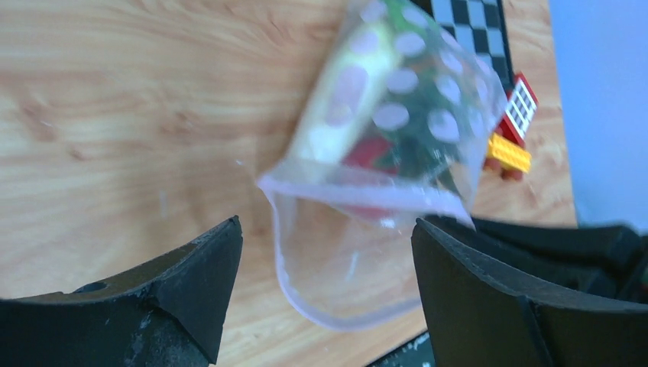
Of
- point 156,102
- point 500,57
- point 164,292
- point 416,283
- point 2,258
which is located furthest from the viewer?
point 500,57

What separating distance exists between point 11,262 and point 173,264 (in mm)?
204

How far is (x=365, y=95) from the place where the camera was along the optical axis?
10.68 inches

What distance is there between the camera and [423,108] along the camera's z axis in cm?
25.8

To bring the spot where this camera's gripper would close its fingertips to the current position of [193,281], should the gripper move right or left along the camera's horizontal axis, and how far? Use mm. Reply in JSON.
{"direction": "left", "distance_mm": 37}

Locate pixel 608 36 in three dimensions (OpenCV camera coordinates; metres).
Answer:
(0.525, -0.283, 0.615)

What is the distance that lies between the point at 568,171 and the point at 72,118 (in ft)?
2.517

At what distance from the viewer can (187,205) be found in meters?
0.268

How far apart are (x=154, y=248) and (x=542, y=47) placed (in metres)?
0.705

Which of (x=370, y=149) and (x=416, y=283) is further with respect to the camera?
(x=416, y=283)

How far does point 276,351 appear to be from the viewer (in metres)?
0.304

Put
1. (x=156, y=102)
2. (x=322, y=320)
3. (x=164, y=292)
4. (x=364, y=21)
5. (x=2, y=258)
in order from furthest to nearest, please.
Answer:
(x=322, y=320) > (x=364, y=21) > (x=156, y=102) > (x=2, y=258) > (x=164, y=292)

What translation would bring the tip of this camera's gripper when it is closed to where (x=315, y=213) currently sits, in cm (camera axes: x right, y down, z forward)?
(-1.3, 1.0, 18.3)

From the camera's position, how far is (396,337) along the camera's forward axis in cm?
38.3

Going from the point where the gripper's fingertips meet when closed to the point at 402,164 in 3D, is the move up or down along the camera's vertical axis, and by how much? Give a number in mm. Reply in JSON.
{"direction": "up", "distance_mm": 34}

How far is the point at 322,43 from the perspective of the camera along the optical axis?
0.345 metres

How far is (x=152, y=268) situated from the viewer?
0.289 ft

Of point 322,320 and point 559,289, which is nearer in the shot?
point 559,289

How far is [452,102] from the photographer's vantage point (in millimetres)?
266

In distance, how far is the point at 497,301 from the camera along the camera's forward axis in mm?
75

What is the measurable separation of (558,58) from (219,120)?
2.403ft

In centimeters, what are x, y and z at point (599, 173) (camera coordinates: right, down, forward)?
(55.0, -2.8, 66.6)

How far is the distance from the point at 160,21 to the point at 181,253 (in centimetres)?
24.1

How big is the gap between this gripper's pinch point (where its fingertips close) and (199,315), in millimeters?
67

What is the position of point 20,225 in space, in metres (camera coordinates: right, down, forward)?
(-0.202, 0.026, 0.213)

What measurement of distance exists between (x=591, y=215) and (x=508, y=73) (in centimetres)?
43.5

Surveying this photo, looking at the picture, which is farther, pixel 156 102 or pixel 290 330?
pixel 290 330
